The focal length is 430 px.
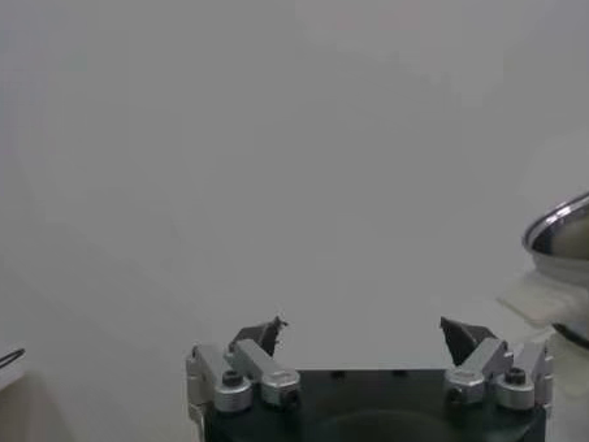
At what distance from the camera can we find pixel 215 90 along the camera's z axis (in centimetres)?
58.3

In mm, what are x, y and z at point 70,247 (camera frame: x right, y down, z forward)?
(-304, 37, 618)

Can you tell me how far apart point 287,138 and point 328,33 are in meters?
0.148

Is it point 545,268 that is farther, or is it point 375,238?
point 375,238

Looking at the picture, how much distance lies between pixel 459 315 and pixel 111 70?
589 mm

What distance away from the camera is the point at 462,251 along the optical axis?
599 millimetres

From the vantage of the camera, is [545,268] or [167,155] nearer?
[545,268]

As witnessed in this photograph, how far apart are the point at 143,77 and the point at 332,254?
34.4 centimetres

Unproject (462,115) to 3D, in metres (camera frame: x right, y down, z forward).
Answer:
(0.233, -0.147, 0.574)

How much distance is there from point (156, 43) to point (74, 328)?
40.7 centimetres

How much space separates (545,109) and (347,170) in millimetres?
292

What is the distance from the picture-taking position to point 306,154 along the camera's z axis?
23.17 inches

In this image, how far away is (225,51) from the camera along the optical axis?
577 millimetres

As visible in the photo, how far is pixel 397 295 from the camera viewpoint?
61.1 cm

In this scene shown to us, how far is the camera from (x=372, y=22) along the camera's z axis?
56.4 centimetres

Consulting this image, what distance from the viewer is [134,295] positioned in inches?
24.53

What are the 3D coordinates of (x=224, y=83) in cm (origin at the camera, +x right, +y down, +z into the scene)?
(-9.1, -18.1, 58.2)

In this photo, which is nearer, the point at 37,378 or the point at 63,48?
the point at 63,48

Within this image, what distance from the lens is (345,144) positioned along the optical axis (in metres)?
0.585

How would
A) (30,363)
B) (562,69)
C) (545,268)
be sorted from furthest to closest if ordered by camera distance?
(30,363)
(562,69)
(545,268)

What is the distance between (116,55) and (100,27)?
0.125ft

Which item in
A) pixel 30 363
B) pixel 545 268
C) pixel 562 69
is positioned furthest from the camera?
pixel 30 363

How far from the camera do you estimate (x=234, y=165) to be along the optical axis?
0.594 meters
